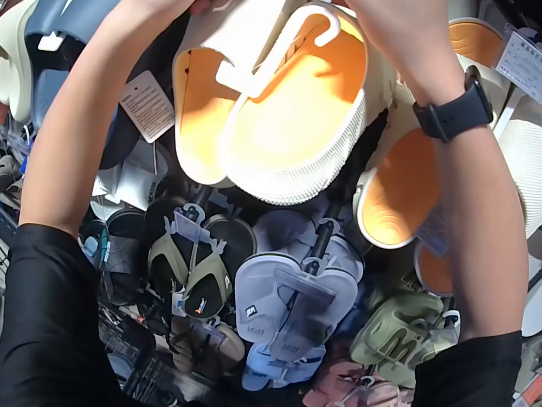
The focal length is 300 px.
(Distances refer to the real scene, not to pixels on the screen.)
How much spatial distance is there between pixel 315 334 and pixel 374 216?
30.7 cm

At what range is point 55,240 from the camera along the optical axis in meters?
0.215

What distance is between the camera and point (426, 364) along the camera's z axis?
10.72 inches

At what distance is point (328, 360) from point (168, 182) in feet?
2.109

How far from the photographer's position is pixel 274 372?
27.62 inches

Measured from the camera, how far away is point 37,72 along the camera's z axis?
275 mm

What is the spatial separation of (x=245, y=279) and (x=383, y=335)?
274mm

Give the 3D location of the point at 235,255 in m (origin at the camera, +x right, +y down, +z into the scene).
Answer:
(-0.062, 0.092, 0.520)

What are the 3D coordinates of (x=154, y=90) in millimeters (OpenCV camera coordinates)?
(-115, -115, 268)

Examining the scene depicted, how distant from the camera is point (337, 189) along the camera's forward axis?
1.613 ft

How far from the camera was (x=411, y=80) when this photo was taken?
6.45 inches

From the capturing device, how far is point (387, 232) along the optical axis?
0.328m

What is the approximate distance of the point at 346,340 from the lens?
765 mm

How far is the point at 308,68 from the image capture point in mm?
252

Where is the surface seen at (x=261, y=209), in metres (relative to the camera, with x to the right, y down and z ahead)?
(-0.017, 0.011, 0.505)
